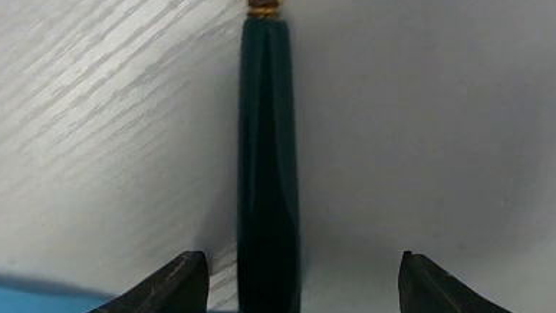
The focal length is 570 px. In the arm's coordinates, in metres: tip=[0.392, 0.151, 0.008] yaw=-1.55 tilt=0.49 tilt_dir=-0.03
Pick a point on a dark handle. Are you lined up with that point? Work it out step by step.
Dark handle: at (269, 204)
Going straight down, the gripper lands at: (301, 266)
Offset right in the image: about -0.008 m
Offset up in the image: about 0.019 m
Image right, in the arm's axes = (cos(yaw), sin(yaw)) = (cos(-1.55), sin(-1.55)) = (0.021, -1.000)
Image up, in the arm's axes = (-sin(yaw), cos(yaw)) = (1.000, 0.021)
Move = offset right * image right + offset up * image up = -0.008 * (0.021, -1.000) + 0.019 * (1.000, 0.021) = (0.019, 0.008) m
New position = tip + move = (0.392, 0.151) + (0.019, 0.008) = (0.411, 0.159) m
Length of the move = sqrt(0.019^2 + 0.008^2) = 0.021 m
Lined up (within 0.02 m)? 0.021 >= 0.02, so no
